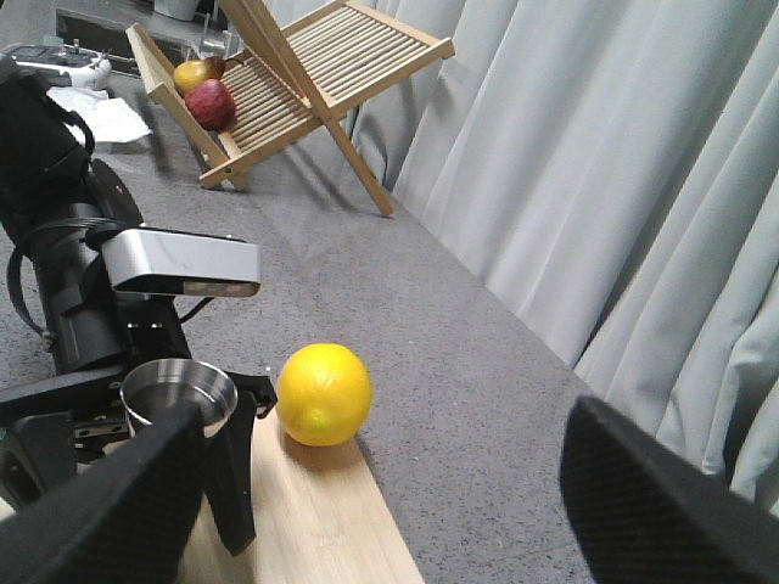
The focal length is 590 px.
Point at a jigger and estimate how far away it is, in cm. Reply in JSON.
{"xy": [158, 383], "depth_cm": 28.5}
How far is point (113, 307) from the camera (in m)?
0.303
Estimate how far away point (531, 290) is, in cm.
75.8
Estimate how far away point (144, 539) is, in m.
0.087
